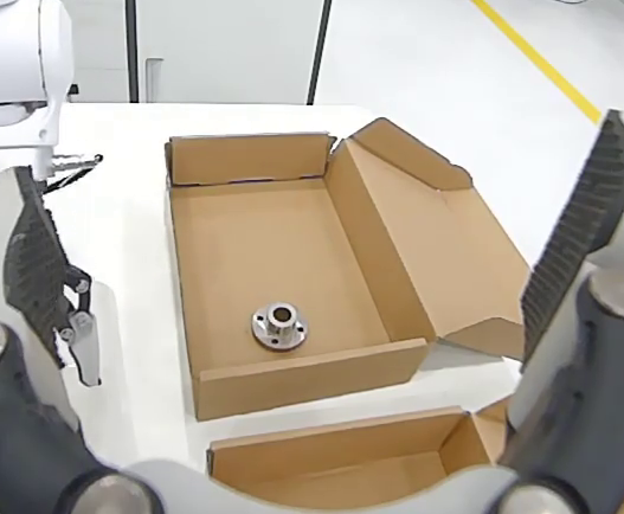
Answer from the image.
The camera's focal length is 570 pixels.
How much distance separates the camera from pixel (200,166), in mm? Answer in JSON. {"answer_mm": 702}
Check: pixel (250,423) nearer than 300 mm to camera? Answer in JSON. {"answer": false}
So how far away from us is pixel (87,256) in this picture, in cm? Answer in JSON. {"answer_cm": 62.8}
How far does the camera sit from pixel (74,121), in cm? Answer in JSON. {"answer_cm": 77.3}
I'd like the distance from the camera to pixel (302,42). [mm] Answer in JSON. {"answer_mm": 1064}
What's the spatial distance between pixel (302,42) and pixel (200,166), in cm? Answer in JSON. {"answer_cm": 48.5}
